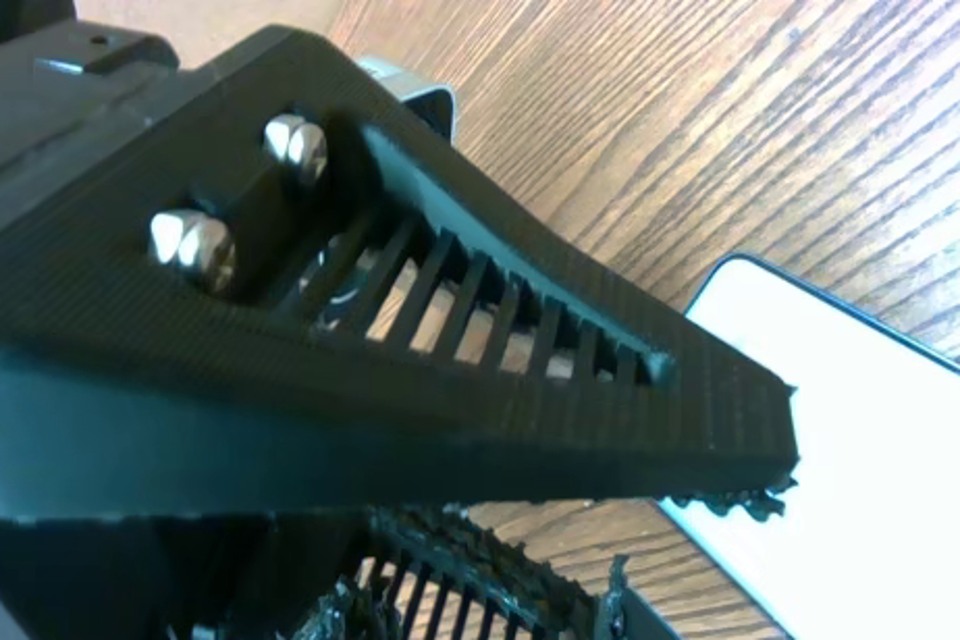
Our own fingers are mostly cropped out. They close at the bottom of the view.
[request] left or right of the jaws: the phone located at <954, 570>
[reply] right
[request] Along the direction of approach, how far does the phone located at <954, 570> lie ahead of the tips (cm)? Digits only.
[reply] 5.1
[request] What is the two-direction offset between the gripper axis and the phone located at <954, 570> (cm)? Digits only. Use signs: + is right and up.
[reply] (10.7, -3.5)
